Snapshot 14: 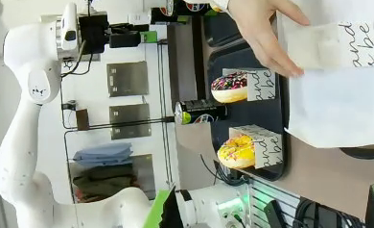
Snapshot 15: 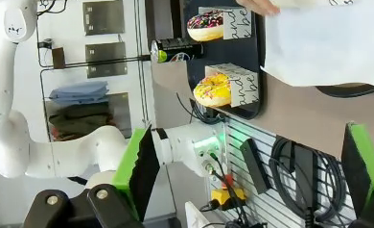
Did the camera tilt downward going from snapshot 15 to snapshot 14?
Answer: No
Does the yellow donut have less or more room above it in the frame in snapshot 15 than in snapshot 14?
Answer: Less
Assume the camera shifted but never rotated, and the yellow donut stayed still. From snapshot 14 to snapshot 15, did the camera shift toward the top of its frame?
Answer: No
